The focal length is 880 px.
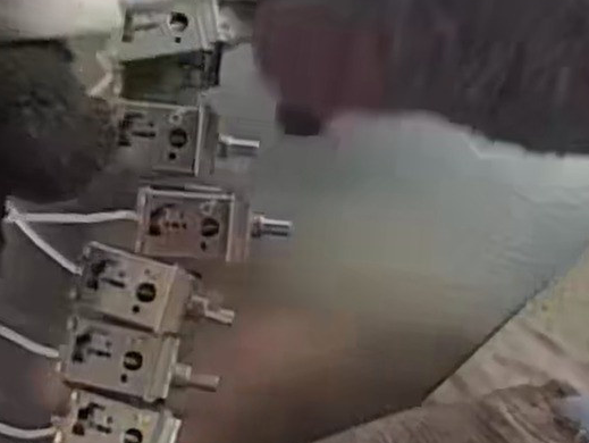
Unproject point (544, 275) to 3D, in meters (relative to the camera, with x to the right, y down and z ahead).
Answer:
(0.105, 0.023, 0.375)

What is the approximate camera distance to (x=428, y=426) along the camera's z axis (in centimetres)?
29.2

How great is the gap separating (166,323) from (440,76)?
0.144m

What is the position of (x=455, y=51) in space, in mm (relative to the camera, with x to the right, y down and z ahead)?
(33, -35, 184)

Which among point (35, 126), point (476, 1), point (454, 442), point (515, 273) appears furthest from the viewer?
point (515, 273)

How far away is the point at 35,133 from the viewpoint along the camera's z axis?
20.7 centimetres

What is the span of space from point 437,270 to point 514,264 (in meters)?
0.033

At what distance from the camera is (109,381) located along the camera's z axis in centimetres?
29.3

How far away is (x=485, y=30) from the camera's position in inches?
7.16

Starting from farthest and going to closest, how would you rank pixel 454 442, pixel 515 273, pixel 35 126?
pixel 515 273, pixel 454 442, pixel 35 126

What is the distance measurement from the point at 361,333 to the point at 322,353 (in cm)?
1.9

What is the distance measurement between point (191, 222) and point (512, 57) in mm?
143

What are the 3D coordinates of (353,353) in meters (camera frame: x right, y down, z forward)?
(0.026, 0.058, 0.389)

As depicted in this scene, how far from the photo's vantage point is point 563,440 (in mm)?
258

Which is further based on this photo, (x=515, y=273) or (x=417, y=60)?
(x=515, y=273)

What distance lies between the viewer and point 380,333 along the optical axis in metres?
0.391

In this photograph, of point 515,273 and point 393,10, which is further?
point 515,273

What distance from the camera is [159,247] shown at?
0.298 meters

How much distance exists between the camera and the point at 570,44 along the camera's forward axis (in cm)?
18.5

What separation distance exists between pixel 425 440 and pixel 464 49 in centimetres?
14.6

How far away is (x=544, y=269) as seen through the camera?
1.232ft

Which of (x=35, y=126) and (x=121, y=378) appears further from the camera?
(x=121, y=378)

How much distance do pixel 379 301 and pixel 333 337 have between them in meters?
0.026
